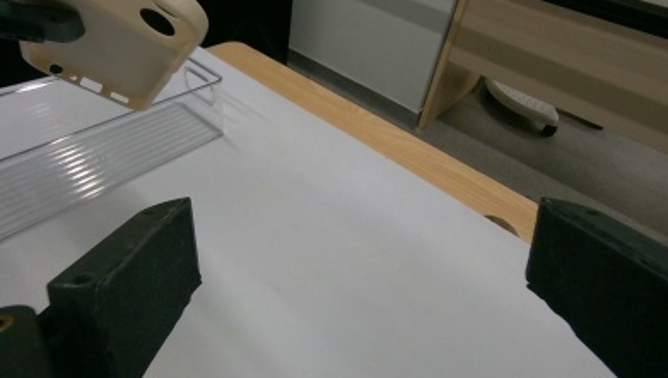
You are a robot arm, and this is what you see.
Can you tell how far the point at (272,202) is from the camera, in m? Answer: 0.377 metres
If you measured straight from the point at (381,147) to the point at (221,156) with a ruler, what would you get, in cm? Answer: 20.9 centimetres
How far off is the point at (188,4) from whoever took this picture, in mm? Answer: 190 millimetres
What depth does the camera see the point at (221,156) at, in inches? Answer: 16.5 inches
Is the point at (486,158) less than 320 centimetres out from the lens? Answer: yes
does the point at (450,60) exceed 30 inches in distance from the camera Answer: yes
